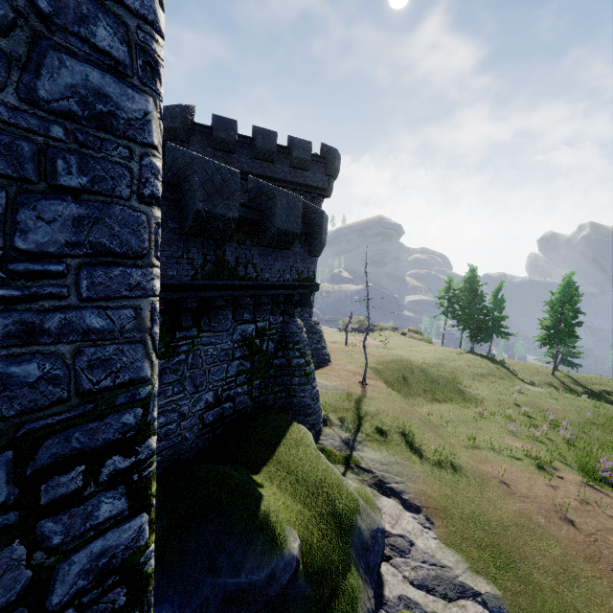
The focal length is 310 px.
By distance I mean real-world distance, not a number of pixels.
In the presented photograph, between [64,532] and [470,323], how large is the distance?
155 feet

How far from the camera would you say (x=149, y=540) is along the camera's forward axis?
3070 mm

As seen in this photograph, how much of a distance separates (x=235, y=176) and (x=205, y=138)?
41.6ft

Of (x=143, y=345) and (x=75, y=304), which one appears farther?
(x=143, y=345)

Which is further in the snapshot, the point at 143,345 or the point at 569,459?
the point at 569,459

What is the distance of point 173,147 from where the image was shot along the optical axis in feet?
25.6

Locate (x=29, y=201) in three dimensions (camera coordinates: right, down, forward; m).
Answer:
(-1.78, -0.67, 1.96)

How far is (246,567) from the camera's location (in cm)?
680

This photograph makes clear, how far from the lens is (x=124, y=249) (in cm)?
248

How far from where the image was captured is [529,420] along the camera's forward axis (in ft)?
69.2

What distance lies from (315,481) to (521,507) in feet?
25.6

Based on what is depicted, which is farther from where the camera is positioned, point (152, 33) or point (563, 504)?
point (563, 504)

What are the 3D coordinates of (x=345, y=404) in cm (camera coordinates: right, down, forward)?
(206, 521, 1627)

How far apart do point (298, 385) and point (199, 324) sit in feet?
17.7

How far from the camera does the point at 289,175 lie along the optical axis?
20859 mm

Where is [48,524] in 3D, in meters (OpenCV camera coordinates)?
(-1.93, 1.63, 2.29)

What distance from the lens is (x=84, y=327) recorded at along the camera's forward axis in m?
2.32

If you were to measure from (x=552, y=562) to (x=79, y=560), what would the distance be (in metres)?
12.4

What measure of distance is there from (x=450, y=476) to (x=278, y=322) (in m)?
9.09

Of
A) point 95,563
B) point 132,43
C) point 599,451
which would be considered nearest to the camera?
point 132,43

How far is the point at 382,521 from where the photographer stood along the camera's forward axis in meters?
8.97

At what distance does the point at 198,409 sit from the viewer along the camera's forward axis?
32.3 feet

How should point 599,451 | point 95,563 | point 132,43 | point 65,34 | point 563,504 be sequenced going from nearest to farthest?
point 65,34 < point 132,43 < point 95,563 < point 563,504 < point 599,451
